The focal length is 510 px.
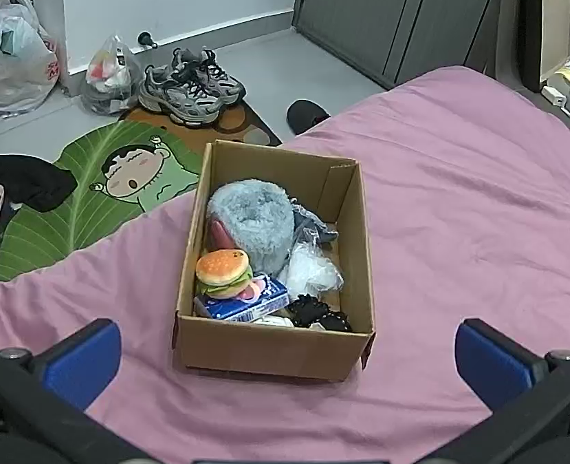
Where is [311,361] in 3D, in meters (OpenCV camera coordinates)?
(0.020, 0.102, 0.395)

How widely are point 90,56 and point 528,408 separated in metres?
1.460

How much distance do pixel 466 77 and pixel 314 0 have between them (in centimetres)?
105.5

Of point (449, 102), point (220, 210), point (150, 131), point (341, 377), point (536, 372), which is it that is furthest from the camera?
point (150, 131)

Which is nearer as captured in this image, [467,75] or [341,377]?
[341,377]

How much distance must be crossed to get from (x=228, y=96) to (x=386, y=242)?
2.968 feet

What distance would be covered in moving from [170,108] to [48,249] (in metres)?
0.515

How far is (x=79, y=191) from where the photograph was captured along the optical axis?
1.098 m

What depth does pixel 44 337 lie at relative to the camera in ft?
1.313

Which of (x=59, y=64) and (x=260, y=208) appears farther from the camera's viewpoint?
(x=59, y=64)

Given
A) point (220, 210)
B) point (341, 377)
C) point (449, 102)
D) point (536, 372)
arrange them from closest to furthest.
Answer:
point (536, 372), point (341, 377), point (220, 210), point (449, 102)

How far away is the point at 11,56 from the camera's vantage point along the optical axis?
3.589 feet

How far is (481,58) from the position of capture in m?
1.322

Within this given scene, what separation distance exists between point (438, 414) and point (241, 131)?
1041 millimetres

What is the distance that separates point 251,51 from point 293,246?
132.3 centimetres

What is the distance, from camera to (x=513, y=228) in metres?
0.589

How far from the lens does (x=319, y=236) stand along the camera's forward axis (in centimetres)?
49.6

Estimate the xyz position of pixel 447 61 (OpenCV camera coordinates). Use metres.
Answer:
(0.485, -0.504, 1.414)

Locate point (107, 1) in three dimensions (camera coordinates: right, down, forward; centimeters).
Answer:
(-48.5, -61.8, 122.9)

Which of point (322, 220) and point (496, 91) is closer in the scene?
point (322, 220)

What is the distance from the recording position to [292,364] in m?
0.401

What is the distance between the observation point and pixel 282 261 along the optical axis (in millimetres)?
476

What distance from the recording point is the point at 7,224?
38.85 inches
